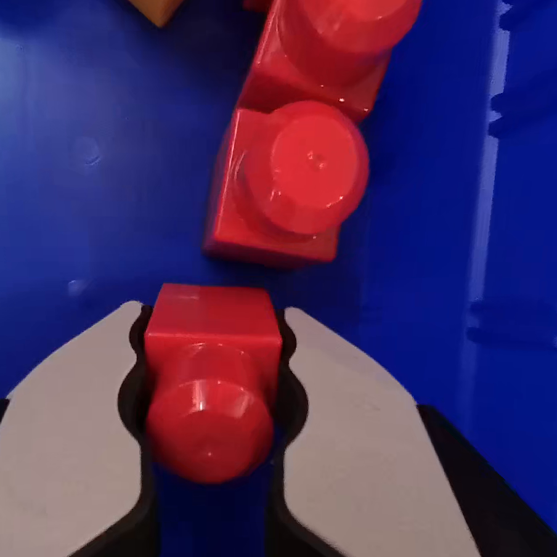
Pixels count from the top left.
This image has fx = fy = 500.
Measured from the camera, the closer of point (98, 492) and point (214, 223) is point (98, 492).
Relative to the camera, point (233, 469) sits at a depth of 98 mm.
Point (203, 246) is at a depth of 151 mm.
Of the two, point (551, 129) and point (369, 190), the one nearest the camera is point (551, 129).
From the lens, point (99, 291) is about 149 mm away.
